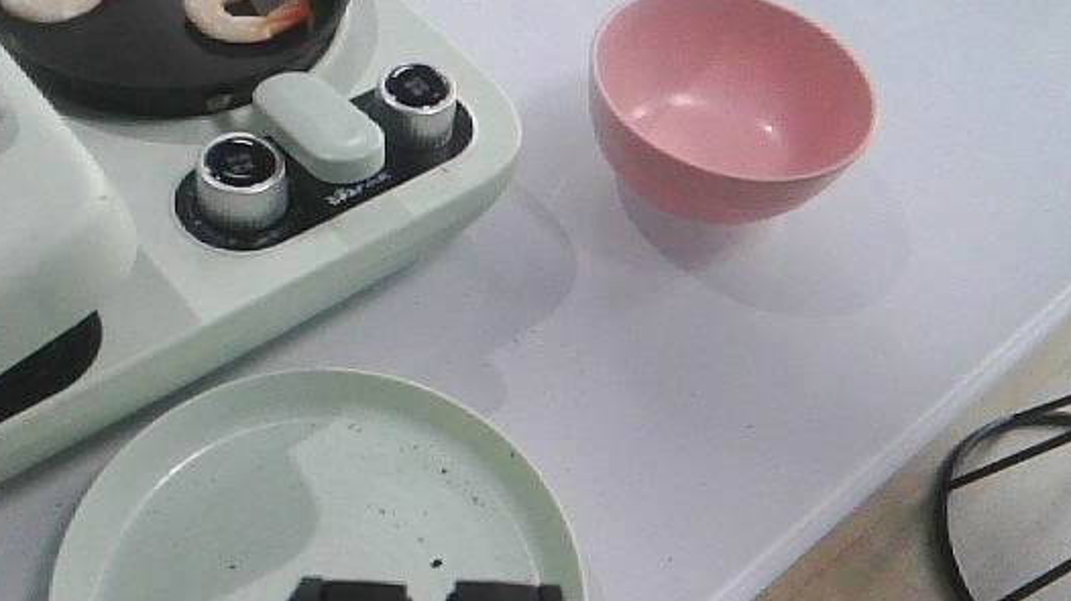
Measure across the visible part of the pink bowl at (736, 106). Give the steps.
Actual size ≈ 14.1 cm
Edge pixels: (591, 105), (874, 105)
Size in the image = 874 - 591 = 283 px
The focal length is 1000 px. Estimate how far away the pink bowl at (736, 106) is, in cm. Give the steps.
Distance = focal length * actual size / size in the image = 1000 * 14.1 / 283 = 49.8 cm
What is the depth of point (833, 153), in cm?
49.0
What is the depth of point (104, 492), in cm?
36.4
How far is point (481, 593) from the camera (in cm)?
11.2
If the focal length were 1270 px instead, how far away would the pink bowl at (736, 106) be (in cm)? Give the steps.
Distance = focal length * actual size / size in the image = 1270 * 14.1 / 283 = 63.3 cm
